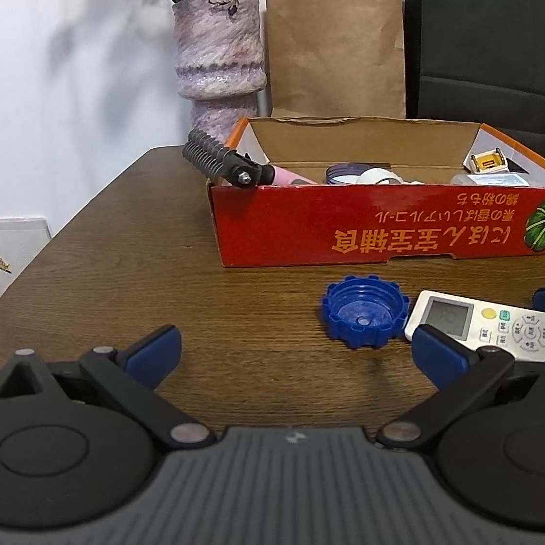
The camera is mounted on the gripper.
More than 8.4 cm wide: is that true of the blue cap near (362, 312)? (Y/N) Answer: N
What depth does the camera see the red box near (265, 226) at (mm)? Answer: around 256 mm
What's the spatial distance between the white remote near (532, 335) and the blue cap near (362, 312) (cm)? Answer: around 11 cm
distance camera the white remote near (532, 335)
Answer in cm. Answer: around 18 cm
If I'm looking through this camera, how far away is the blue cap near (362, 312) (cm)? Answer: around 22 cm
